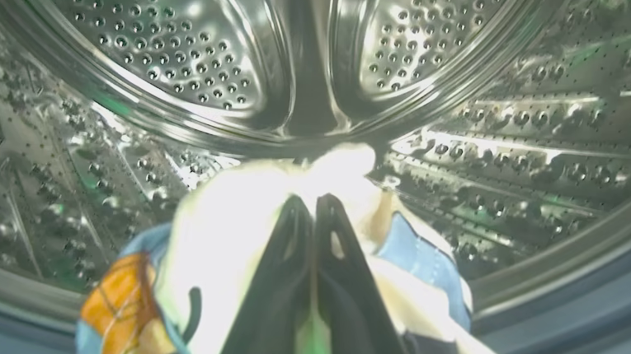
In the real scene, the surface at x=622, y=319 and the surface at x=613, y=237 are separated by 34 millimeters, point to point.
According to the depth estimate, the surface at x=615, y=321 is 149 millimeters from the camera.
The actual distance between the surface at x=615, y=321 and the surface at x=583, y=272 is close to 23 millimeters.
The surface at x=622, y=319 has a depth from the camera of 148 millimeters.
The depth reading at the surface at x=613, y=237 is 165 millimeters.
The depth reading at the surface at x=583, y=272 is 168 millimeters.
